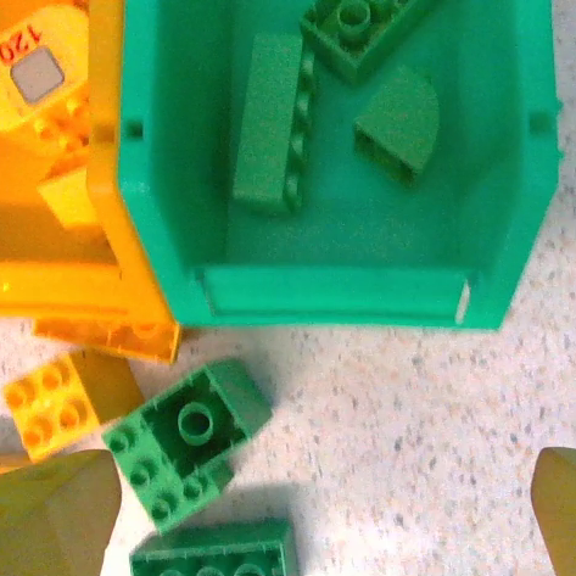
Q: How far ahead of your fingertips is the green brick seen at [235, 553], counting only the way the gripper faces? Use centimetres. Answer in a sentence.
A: In the gripper's forward direction, the gap from the tips to the green brick seen at [235, 553] measures 5.9 cm.
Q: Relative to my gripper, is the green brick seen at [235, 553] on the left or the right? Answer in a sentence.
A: To bring the tool in line with the green brick seen at [235, 553], nudge it left.
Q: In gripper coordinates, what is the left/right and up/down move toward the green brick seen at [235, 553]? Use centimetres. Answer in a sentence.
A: To center the green brick seen at [235, 553] on the tool axis, the gripper moves 3.5 cm to the left and 10.7 cm down.
